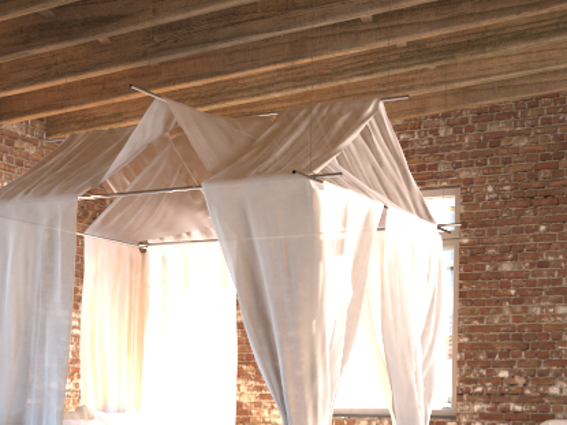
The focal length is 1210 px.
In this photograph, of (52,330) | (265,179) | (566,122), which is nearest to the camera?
(265,179)

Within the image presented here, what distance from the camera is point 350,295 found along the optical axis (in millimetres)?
6463

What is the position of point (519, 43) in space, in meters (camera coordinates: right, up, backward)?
(1.51, 1.07, -8.12)

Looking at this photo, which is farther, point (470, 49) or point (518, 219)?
point (518, 219)

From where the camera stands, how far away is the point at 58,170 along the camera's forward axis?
728 cm

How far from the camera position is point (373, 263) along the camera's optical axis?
7.78 m

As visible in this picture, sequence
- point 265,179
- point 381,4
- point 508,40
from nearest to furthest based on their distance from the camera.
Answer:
point 265,179, point 381,4, point 508,40

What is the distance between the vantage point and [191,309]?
8433 mm

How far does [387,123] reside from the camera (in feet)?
23.0

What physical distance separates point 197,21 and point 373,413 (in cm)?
350

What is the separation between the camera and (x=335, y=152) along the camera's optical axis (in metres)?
6.37

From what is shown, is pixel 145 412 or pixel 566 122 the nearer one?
pixel 145 412

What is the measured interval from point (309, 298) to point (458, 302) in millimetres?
3538

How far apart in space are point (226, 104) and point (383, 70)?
1.26 m

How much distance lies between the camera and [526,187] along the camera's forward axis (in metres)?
9.22

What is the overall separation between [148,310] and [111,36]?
2062mm

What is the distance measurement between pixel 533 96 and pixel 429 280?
2.45m

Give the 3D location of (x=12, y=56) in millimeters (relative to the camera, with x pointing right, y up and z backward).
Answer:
(-1724, 976, -7823)

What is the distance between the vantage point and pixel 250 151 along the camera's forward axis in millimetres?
6685

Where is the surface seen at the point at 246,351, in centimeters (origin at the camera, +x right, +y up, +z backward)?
(-31, -117, -1011)

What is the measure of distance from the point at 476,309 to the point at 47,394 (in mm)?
3855

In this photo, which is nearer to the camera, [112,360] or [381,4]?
[381,4]

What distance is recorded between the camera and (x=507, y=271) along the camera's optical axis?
919 cm
